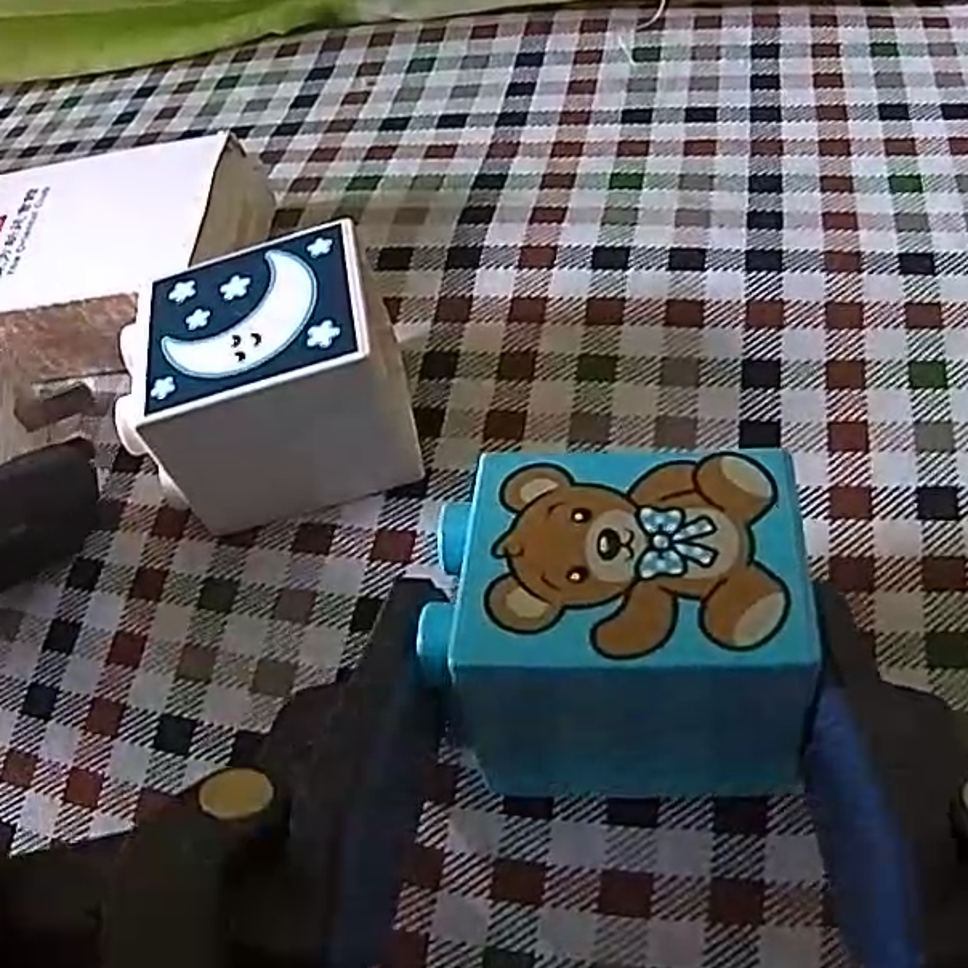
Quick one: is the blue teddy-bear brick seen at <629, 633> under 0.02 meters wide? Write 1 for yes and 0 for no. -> 0
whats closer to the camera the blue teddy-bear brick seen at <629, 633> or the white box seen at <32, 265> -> the blue teddy-bear brick
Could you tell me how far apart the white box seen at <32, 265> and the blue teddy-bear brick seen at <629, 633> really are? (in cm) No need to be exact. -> 14 centimeters
